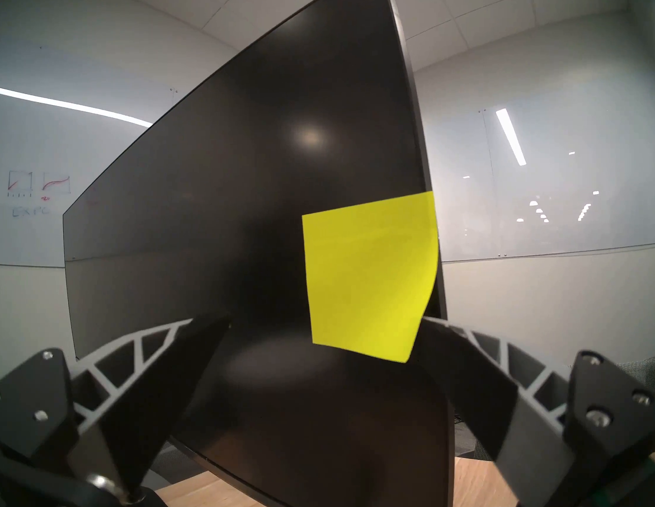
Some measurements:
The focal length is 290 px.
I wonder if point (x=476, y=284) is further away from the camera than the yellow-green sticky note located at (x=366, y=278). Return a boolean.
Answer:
True
